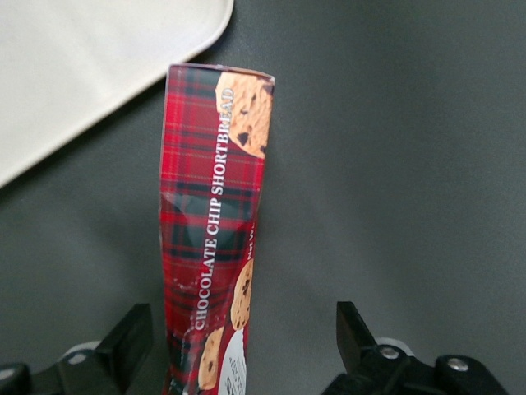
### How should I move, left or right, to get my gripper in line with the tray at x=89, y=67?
Pretty sure it's left.

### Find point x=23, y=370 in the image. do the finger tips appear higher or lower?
In the image, the finger tips appear higher than point x=23, y=370.

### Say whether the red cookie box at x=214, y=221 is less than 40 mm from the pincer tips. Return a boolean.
false

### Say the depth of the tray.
Its depth is about 181 mm.

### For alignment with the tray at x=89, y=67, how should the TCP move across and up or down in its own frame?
Shift 88 mm left and 125 mm up.

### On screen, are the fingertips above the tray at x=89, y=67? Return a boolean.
False.

